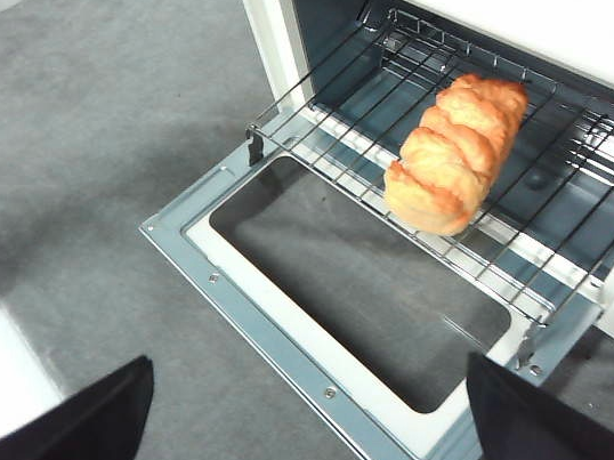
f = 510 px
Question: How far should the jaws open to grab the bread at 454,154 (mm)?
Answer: approx. 53 millimeters

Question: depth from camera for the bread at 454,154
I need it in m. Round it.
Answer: approx. 0.29 meters

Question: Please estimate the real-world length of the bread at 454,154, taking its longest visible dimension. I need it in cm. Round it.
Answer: approx. 11 centimeters

